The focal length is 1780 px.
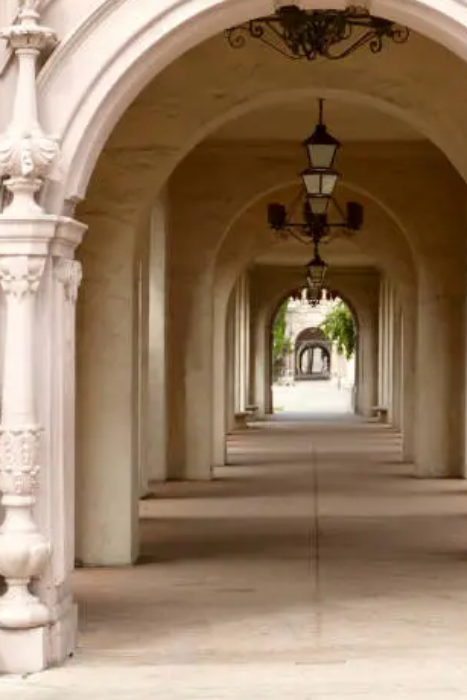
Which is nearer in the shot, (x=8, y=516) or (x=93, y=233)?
(x=8, y=516)

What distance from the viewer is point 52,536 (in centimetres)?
852

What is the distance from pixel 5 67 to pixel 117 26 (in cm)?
58

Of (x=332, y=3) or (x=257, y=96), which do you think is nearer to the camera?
(x=332, y=3)

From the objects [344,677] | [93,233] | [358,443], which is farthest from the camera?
[358,443]

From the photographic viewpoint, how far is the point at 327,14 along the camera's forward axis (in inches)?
422

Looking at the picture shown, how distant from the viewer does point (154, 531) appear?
14975 millimetres

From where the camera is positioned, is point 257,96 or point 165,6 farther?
point 257,96

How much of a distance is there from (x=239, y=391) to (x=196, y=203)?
15685 mm

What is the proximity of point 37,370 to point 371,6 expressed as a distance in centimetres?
249

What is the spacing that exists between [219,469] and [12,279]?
46.7 ft

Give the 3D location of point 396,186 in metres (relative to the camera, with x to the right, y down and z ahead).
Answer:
(1.87, -1.88, 20.37)

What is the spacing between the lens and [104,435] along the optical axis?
41.8ft

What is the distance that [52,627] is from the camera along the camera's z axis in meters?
8.43

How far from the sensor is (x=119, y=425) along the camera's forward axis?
12.8 meters

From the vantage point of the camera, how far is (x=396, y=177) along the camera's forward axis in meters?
20.3

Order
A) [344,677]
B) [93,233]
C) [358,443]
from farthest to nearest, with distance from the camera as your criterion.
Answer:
[358,443] > [93,233] > [344,677]

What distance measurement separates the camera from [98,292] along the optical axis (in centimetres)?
1279

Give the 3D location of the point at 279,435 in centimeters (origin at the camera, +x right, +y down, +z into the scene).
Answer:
(82, 154, 3188)

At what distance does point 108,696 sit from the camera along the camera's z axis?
7.58 metres

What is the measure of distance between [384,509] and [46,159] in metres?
9.25

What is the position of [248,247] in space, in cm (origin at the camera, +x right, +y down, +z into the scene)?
(21, -139, 2397)

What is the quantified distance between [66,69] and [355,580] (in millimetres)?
4564
